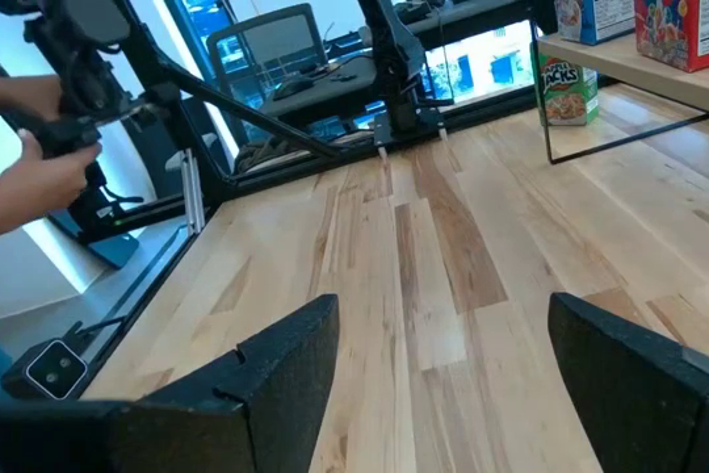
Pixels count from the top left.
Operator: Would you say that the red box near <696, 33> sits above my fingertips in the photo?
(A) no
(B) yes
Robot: B
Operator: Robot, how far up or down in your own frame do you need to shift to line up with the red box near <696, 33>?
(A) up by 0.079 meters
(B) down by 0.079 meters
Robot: A
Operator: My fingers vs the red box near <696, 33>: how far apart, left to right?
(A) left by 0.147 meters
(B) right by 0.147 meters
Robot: B
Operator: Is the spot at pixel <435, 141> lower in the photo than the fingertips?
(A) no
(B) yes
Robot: A
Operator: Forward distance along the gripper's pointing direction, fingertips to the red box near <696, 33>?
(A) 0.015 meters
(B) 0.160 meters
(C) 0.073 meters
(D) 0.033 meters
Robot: B
